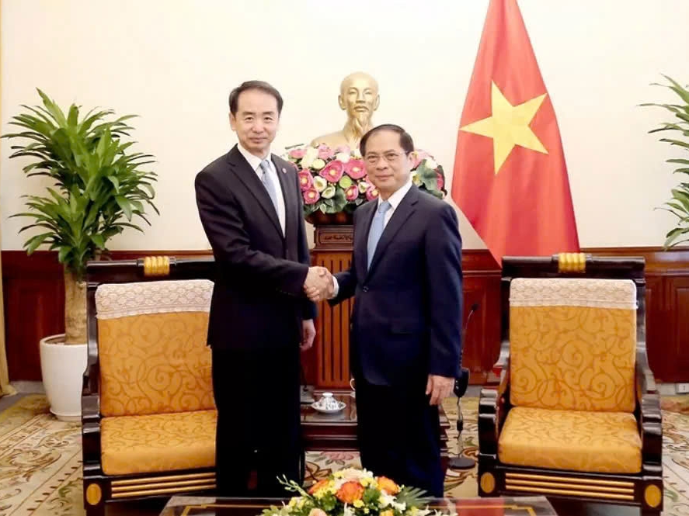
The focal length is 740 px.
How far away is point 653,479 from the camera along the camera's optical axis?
238 centimetres

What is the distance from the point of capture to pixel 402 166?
7.24 ft

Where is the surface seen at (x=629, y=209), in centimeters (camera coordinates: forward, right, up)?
(460, 178, 30)

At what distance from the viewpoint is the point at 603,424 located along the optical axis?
2.62 metres

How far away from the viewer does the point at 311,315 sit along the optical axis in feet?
8.52

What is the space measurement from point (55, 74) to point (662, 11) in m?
3.76

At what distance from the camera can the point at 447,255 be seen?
2145mm

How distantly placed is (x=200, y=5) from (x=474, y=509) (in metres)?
3.67

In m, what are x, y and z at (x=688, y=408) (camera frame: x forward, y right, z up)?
(4.22, 1.97, -0.86)

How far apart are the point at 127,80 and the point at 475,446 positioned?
300 centimetres

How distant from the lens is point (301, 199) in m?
2.50

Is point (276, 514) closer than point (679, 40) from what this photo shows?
Yes

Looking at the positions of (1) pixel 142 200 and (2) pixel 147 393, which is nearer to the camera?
(2) pixel 147 393

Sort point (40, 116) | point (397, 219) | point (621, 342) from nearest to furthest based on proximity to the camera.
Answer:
point (397, 219), point (621, 342), point (40, 116)

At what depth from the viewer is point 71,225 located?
4017 mm

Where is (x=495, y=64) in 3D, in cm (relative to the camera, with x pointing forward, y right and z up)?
(419, 86, 110)

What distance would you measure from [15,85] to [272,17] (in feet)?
5.44

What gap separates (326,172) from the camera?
3439mm

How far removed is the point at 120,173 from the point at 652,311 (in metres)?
3.31

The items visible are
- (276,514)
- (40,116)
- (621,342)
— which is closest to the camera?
(276,514)

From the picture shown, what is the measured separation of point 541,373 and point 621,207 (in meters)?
2.14

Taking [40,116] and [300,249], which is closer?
[300,249]

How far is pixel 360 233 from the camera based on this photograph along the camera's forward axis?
2.35m
